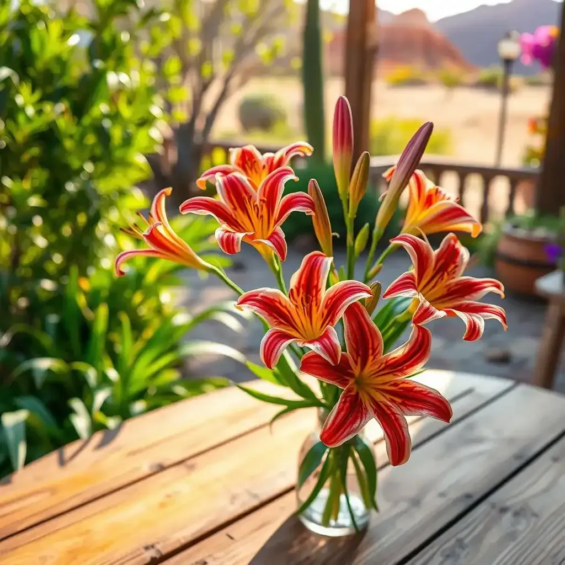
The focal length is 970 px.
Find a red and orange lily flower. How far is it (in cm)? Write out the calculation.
Location: (377, 384)
Edge pixels: (344, 313), (409, 453)
Size in pixels = sqrt((409 - 344)^2 + (453 - 313)^2) = 154 px
True size ≈ 14.5 cm
Distance = focal length * true size / size in pixels = 970 * 14.5 / 154 = 91.3 cm
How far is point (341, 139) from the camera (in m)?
0.947
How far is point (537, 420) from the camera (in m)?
1.188
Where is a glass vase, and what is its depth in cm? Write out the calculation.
Location: (332, 492)
Edge pixels: (325, 410), (337, 536)
Size in pixels = sqrt((337 - 325)^2 + (536 - 410)^2) = 127 px
True size ≈ 13.4 cm
Distance = focal length * true size / size in pixels = 970 * 13.4 / 127 = 102.3 cm
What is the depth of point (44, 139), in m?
1.463
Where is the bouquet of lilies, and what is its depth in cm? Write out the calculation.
Location: (336, 300)
Edge pixels: (272, 154), (407, 459)
Size in pixels = sqrt((407 - 272)^2 + (459 - 154)^2) = 334 px
True size ≈ 32.1 cm
Distance = focal length * true size / size in pixels = 970 * 32.1 / 334 = 93.2 cm
